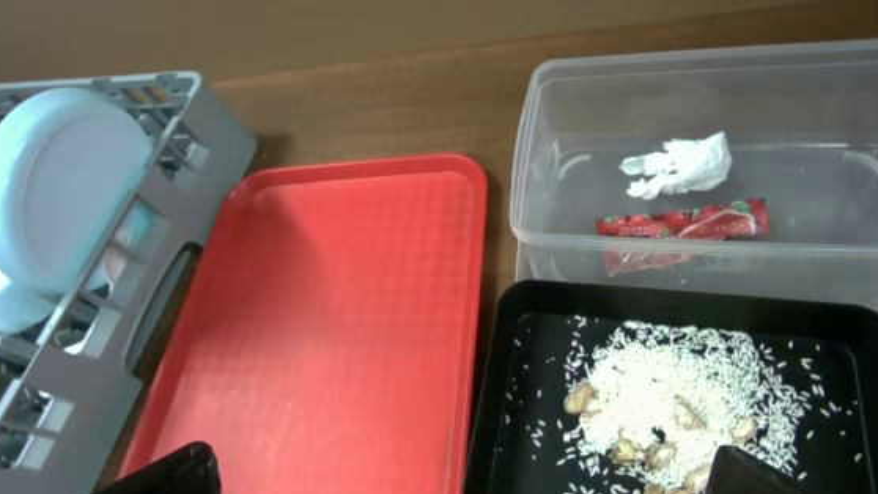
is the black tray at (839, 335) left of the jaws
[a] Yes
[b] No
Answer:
b
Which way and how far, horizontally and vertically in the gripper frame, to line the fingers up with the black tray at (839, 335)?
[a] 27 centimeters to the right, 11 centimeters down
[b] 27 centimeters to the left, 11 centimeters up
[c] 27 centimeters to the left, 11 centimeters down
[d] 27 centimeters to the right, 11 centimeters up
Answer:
a
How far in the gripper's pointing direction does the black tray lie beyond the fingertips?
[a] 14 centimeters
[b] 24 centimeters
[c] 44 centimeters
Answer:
b
